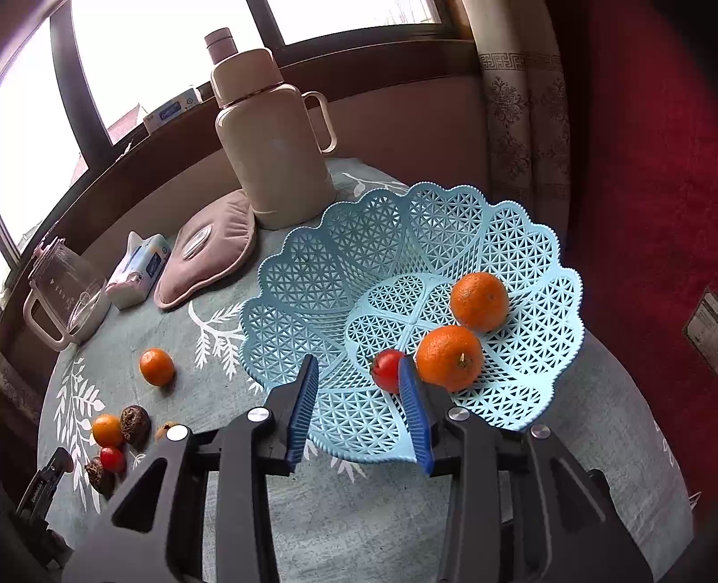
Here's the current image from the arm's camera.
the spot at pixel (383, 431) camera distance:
12.9 cm
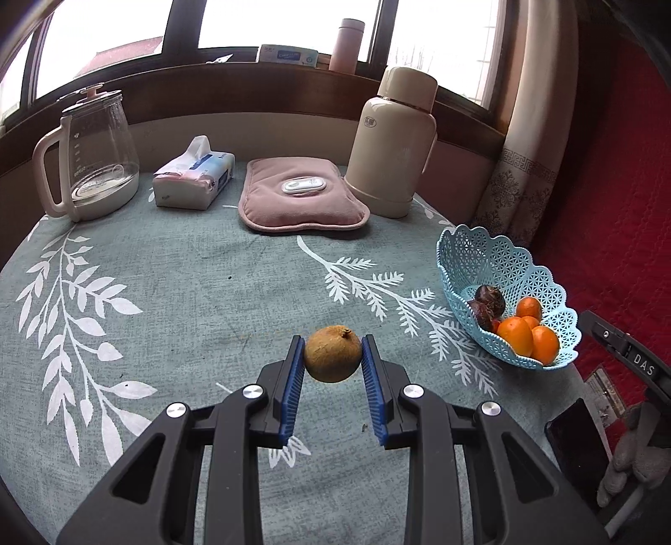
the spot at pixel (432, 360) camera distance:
20.9 cm
